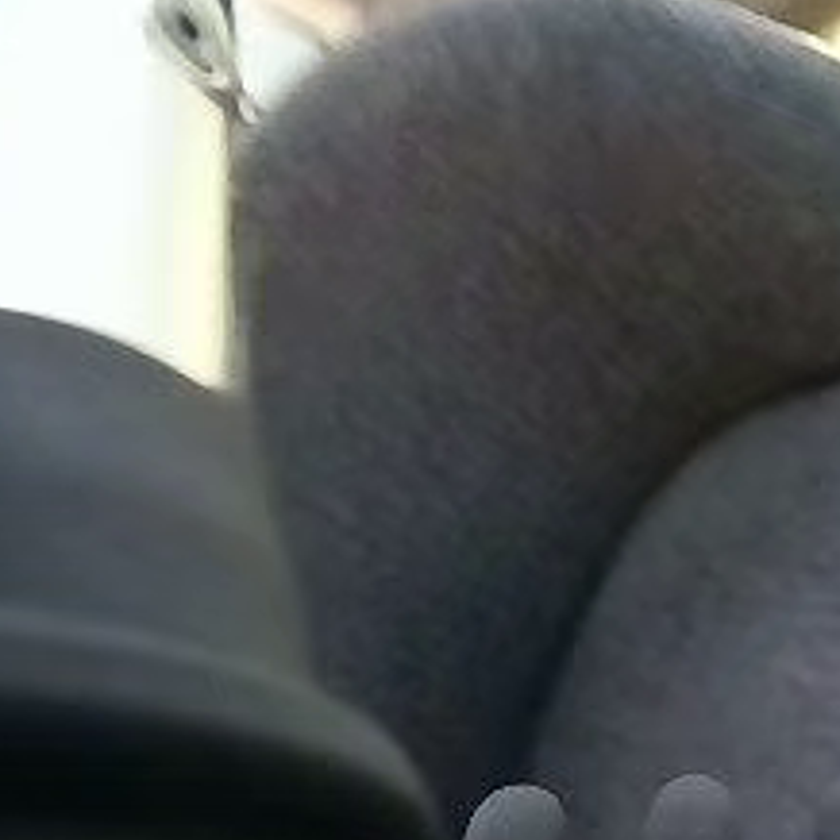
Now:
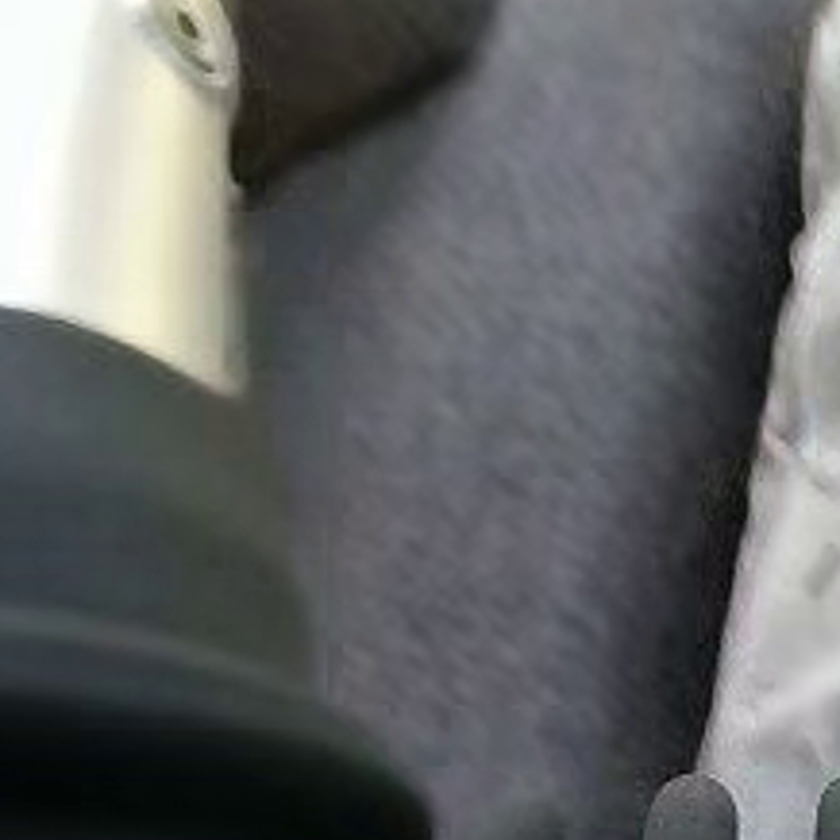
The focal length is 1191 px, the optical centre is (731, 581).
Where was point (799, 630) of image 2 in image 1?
out of view
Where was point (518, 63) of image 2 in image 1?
out of view
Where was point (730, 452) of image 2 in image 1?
out of view
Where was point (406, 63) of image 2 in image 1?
out of view
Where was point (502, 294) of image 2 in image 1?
out of view
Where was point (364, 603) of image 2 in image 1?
out of view
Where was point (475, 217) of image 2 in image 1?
out of view
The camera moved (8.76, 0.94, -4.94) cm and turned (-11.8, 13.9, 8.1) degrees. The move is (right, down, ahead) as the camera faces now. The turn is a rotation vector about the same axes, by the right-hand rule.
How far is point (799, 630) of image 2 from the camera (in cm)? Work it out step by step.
In image 1: out of view, so can't triangulate
Depth by eye ~ 43.7 cm
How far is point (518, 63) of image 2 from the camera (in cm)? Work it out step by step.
In image 1: out of view, so can't triangulate
Depth by eye ~ 58.9 cm
